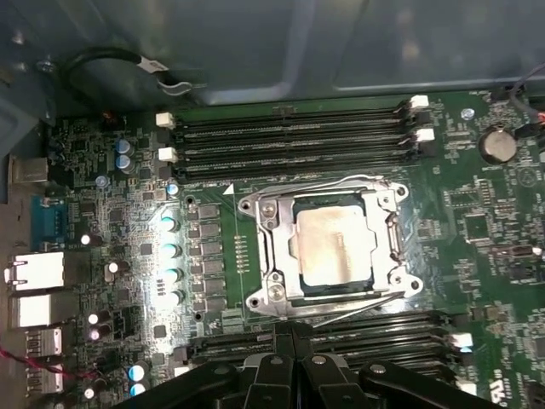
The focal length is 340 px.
From the camera, how far is the point at (404,194)? Reply in plain English.
Answer:
Estimated at 0.205 metres.
What depth does the camera see the green board at (103,170) at? Reply in plain English.
Answer:
The camera is 0.197 metres from the green board at (103,170).
how about the cpu cover at (328,249), is it farther than 0.1 metres from the camera
Answer:
yep
